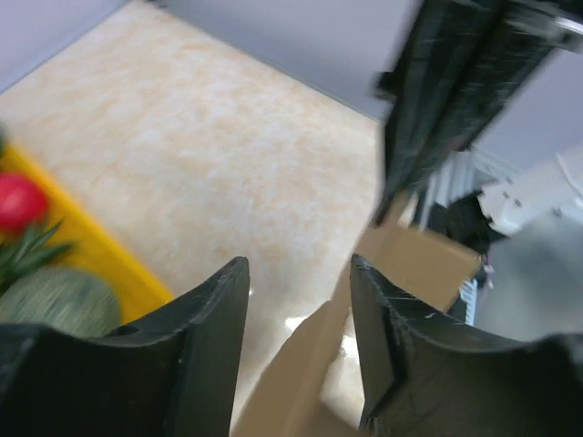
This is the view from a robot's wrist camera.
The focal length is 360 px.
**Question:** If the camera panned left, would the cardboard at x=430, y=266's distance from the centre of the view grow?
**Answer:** yes

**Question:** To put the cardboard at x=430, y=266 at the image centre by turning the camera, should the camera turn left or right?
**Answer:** right

